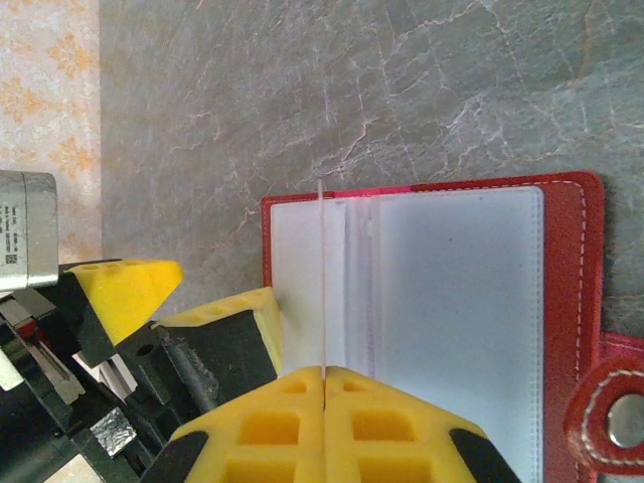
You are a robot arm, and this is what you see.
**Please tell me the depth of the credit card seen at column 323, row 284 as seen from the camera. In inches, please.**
about 7.1in

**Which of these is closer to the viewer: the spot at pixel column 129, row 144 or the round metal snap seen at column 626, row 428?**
the round metal snap seen at column 626, row 428

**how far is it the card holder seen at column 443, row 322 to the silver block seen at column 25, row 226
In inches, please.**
about 5.9in

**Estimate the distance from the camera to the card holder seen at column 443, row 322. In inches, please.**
about 5.3in

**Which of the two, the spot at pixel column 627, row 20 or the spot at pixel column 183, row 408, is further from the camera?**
the spot at pixel column 183, row 408

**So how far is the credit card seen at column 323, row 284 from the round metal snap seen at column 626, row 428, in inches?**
about 4.6in

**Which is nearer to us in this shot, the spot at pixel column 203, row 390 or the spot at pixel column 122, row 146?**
the spot at pixel column 203, row 390

